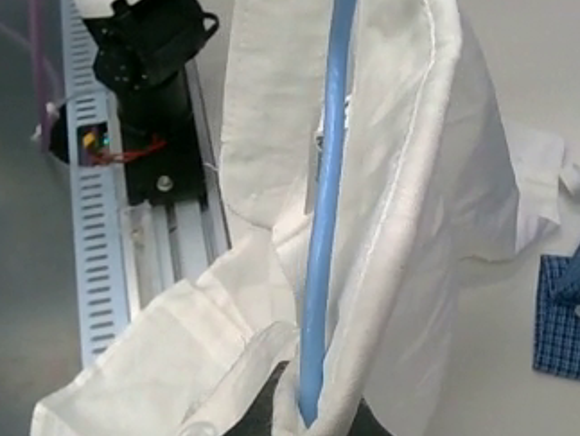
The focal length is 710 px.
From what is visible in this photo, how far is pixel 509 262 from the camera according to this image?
593 mm

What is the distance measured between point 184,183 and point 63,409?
0.221 m

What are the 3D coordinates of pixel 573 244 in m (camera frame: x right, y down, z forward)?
(0.248, 0.024, 0.603)

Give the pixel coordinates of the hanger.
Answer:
(329, 110)

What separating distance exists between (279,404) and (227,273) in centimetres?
45.4

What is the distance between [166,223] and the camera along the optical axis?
2.029ft

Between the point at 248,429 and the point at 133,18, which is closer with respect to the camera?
the point at 248,429

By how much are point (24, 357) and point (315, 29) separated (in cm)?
44.5

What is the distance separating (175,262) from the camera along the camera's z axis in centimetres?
59.3

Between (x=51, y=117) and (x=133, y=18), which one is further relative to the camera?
(x=51, y=117)

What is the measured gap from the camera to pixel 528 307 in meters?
0.569

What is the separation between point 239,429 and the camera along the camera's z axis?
10.5 cm

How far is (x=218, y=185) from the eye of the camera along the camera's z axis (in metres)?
0.645

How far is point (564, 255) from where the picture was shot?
0.597 metres

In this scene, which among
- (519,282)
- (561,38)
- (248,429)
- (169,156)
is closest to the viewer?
(248,429)

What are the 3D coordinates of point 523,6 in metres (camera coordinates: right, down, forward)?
(0.257, -0.232, 0.780)

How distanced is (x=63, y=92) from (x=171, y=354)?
317mm

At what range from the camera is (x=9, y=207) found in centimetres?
63.3
